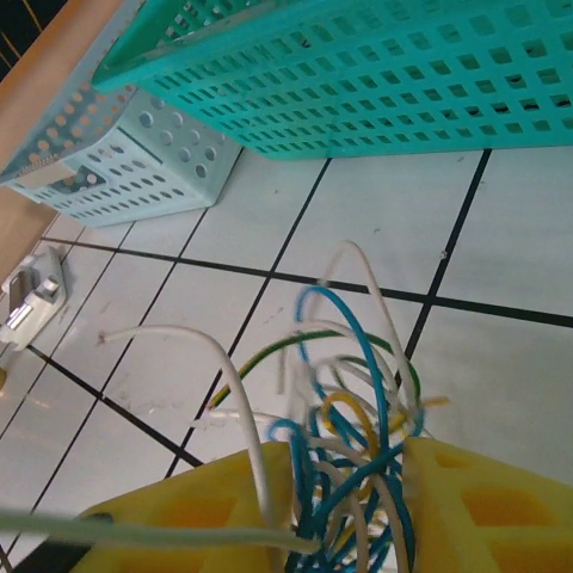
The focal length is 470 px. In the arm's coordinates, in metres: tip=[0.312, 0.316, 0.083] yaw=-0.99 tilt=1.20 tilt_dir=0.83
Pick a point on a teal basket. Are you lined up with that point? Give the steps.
Teal basket: at (300, 78)
Where the gripper would land if it went straight down: (350, 467)
Error right in the image ~ -0.014 m
Error up in the image ~ 0.156 m
Image right, in the arm's axes = (cos(yaw), sin(yaw)) = (cos(-0.99), sin(-0.99)) = (0.549, -0.836)
Image up, in the arm's axes = (-sin(yaw), cos(yaw)) = (0.836, 0.549)
Move = error right * image right + error up * image up = -0.014 * (0.549, -0.836) + 0.156 * (0.836, 0.549) = (0.123, 0.097) m
Target = tip + move = (0.312, 0.316) + (0.123, 0.097) = (0.435, 0.413) m
Distance to move = sqrt(0.123**2 + 0.097**2) = 0.157 m
Lined up (within 0.02 m)? 0.157 >= 0.02, so no
